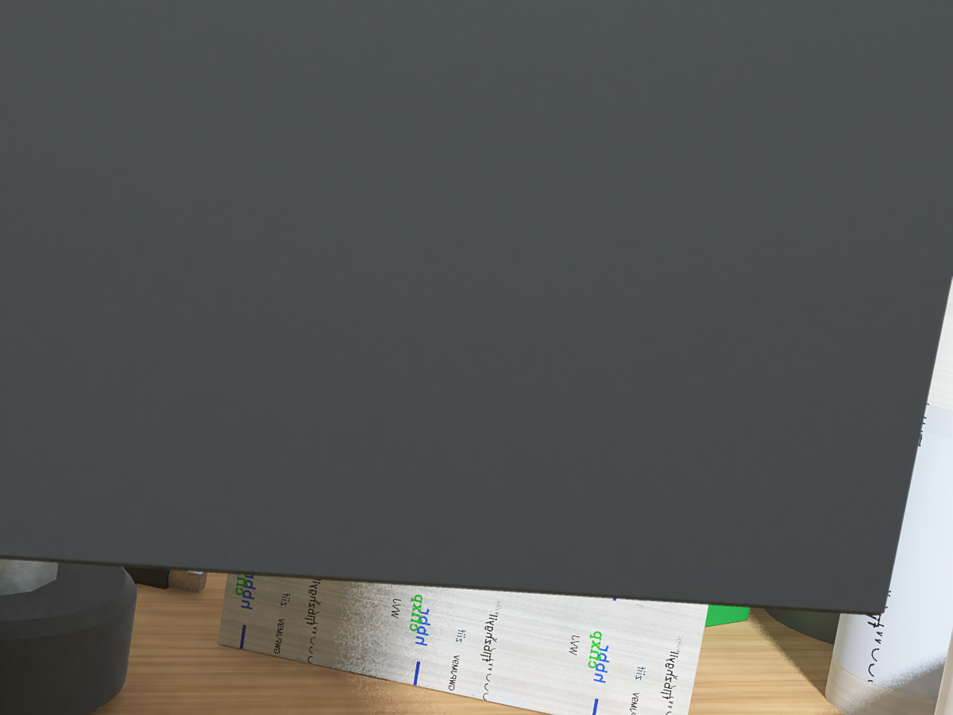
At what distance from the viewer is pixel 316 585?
26.66 inches

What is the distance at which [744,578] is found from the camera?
38.5cm

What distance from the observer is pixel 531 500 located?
0.37 metres

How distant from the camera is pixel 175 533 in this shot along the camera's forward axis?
351mm

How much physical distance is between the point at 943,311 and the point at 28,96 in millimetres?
172

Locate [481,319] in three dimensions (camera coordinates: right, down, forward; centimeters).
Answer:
(0.1, -0.7, 35.8)

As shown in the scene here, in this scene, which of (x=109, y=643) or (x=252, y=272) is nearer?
(x=252, y=272)

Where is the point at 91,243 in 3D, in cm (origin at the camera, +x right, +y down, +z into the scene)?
(-6.3, -1.9, 33.6)

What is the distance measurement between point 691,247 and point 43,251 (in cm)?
11.4

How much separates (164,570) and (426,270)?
0.40 meters

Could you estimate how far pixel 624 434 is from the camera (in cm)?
37.1

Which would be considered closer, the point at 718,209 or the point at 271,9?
the point at 271,9

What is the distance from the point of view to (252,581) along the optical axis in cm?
68.1

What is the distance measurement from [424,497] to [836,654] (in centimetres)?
40.1

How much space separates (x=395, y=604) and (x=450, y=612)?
18 mm

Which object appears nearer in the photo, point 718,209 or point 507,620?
point 718,209

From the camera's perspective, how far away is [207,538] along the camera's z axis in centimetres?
35.3

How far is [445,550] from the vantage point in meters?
0.37

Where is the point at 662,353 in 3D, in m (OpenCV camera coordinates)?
(0.034, -0.001, 0.370)

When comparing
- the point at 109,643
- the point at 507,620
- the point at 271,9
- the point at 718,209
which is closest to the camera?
the point at 271,9

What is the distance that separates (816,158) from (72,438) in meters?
0.14

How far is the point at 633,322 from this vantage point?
14.44 inches

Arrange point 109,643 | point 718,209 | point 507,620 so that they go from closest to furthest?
1. point 718,209
2. point 109,643
3. point 507,620
